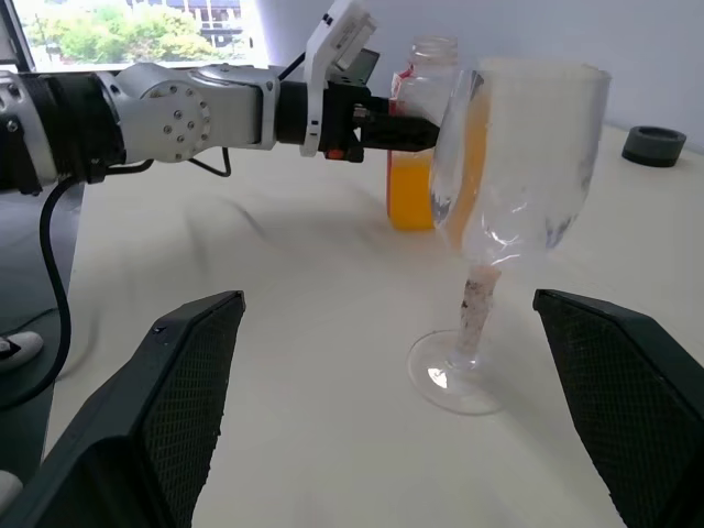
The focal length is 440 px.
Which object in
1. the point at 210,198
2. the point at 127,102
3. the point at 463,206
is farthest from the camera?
the point at 210,198

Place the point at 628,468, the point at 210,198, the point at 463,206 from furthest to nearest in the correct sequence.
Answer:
the point at 210,198
the point at 463,206
the point at 628,468

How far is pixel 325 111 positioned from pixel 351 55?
0.044 metres

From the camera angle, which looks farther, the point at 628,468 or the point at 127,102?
the point at 127,102

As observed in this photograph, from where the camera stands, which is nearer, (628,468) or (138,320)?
(628,468)

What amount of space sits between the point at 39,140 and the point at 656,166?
0.652 meters

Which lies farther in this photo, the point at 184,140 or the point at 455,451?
the point at 184,140

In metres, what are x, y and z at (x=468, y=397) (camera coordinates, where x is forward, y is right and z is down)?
(0.246, 0.072, 0.076)

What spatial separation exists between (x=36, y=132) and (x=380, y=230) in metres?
0.266

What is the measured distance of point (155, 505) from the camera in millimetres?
61

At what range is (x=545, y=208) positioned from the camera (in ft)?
0.577

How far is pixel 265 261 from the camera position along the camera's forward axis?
35.9 cm

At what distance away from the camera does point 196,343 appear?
0.074 meters

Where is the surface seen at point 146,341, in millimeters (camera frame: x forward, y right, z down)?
(72, -33, 13)

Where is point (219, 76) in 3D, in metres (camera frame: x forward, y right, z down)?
(0.310, -0.089, -0.136)

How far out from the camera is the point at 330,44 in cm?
29.9

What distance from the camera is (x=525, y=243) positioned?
184mm

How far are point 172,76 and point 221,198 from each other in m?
0.183

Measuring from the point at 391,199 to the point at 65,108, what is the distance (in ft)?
0.819

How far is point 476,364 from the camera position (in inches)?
10.49

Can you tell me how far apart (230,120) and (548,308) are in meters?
0.278

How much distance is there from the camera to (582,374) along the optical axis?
0.277ft

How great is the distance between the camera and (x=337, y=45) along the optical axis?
30.2cm
